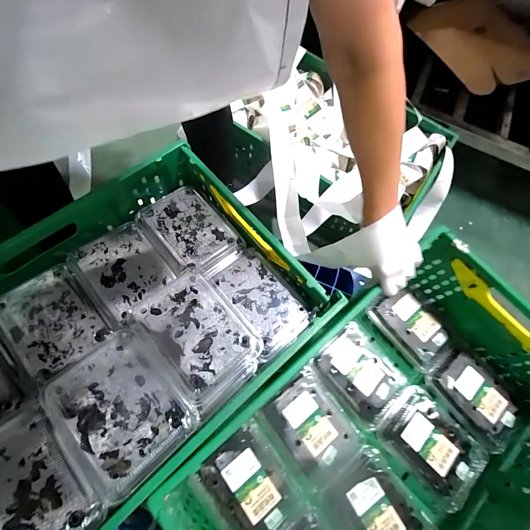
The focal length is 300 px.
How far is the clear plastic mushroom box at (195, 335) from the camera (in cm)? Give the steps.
Opposite edges: (158, 289), (234, 392)
Physical span ≈ 18.4 cm
Span in pixels = √((234 − 158)² + (392 − 289)²) = 128 px
Depth = focal length × physical span ÷ span in pixels = 300 × 18.4 ÷ 128 = 43.1 cm
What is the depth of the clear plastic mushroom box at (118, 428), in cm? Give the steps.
Opposite edges: (66, 458), (174, 376)
Physical span ≈ 17.3 cm
Span in pixels = √((174 − 66)² + (458 − 376)²) = 136 px
Depth = focal length × physical span ÷ span in pixels = 300 × 17.3 ÷ 136 = 38.2 cm
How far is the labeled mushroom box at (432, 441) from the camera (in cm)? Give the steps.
Opposite edges: (384, 406), (470, 492)
Physical span ≈ 22.6 cm
Span in pixels = √((470 − 384)² + (492 − 406)²) = 122 px
Depth = focal length × physical span ÷ span in pixels = 300 × 22.6 ÷ 122 = 55.6 cm
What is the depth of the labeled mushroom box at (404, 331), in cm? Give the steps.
Opposite edges: (381, 296), (443, 363)
Physical span ≈ 18.6 cm
Span in pixels = √((443 − 381)² + (363 − 296)²) = 91 px
Depth = focal length × physical span ÷ span in pixels = 300 × 18.6 ÷ 91 = 61.3 cm
